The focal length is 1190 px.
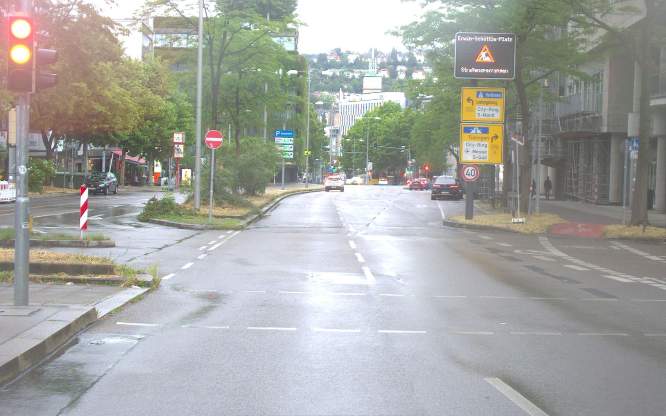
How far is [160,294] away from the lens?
16130mm

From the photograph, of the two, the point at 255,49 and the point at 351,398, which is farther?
the point at 255,49

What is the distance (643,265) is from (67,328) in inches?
652

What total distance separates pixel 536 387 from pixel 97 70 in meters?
65.6

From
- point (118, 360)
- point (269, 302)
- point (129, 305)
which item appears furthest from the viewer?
point (269, 302)

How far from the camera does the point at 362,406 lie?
27.5 feet

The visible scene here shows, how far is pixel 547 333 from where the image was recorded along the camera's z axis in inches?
504

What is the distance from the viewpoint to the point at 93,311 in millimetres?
12448

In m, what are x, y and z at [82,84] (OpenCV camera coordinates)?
(-14.81, -7.05, 70.79)

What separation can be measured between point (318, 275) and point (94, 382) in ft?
35.5

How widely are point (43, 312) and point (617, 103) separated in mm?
57851

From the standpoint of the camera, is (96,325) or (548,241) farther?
(548,241)

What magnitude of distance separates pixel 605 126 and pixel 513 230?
34253mm

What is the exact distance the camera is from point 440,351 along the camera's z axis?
11.4 metres

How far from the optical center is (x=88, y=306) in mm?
14040

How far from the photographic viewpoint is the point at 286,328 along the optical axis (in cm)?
1272

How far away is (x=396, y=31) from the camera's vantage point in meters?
47.1

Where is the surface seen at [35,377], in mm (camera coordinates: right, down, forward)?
(-2386, 1391, 9599)

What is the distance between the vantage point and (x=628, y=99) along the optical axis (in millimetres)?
65753

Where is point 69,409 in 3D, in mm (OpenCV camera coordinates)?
(-1783, 1399, 8126)

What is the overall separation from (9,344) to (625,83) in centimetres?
5945

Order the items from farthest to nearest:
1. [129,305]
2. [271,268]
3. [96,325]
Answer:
[271,268], [129,305], [96,325]

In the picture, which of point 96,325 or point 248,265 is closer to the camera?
point 96,325
